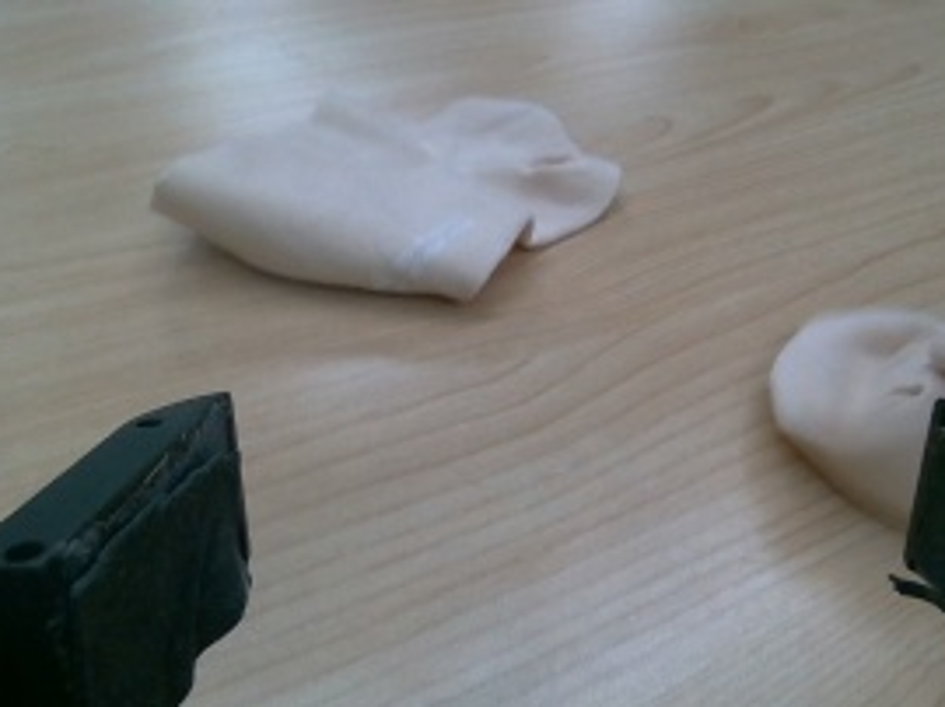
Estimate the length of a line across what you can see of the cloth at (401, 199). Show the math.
Physical size ≈ 13.3 cm
Opposite edges: (155, 199), (614, 199)
Size in pixels = 614 - 155 = 459 px
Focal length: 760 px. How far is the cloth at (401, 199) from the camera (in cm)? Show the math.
Distance from the camera = focal length · physical size / size in pixels = 760 · 13.3 / 459 = 22.0 cm
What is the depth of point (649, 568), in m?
0.160
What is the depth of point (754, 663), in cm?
14.7
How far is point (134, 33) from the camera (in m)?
0.308
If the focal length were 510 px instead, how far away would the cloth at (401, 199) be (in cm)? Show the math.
Distance from the camera = focal length · physical size / size in pixels = 510 · 13.3 / 459 = 14.8 cm
